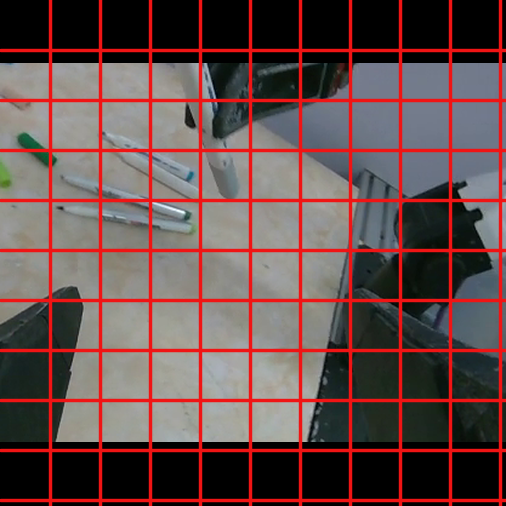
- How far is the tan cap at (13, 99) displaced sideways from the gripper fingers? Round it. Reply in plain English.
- Lining my fingers up with the tan cap at (13, 99) takes a sideways move of 21 cm to the left.
